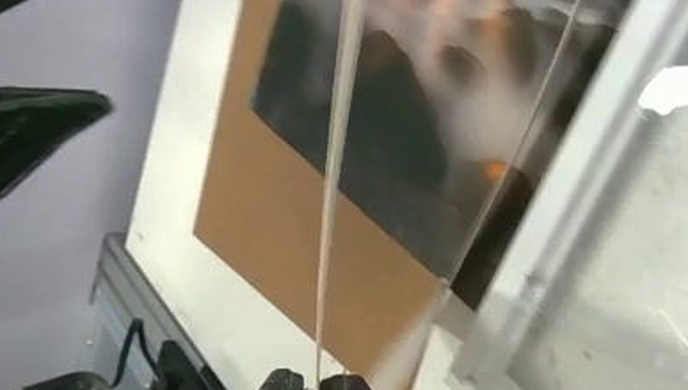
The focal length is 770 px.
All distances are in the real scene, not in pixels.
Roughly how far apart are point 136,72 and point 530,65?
500mm

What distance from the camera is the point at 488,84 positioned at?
431 mm

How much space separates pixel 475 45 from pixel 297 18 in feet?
0.59

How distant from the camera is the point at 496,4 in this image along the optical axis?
1.416 ft

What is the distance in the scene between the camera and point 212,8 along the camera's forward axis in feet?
2.29

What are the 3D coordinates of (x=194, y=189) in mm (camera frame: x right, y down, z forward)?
(-136, -4, 704)

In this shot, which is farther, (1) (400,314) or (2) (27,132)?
(1) (400,314)

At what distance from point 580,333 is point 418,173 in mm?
143

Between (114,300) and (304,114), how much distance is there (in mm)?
381

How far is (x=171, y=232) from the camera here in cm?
73.6

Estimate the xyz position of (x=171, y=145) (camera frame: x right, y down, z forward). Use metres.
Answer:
(-0.165, -0.046, 0.746)

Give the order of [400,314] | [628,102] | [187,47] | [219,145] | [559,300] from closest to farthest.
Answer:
[628,102] → [559,300] → [400,314] → [219,145] → [187,47]

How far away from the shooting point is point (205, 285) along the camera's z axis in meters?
0.68

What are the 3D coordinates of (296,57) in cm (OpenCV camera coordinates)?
(-3.6, -9.9, 58.0)

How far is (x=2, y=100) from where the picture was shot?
0.34m

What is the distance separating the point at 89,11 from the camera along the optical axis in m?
0.75

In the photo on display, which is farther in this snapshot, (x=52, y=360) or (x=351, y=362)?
(x=52, y=360)

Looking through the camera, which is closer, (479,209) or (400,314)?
(479,209)

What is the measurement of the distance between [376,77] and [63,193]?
0.44 metres

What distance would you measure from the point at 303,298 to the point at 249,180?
119 millimetres

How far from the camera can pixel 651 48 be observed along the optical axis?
33.4 centimetres

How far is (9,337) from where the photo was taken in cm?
84.4

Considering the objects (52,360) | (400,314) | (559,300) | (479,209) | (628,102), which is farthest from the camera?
(52,360)
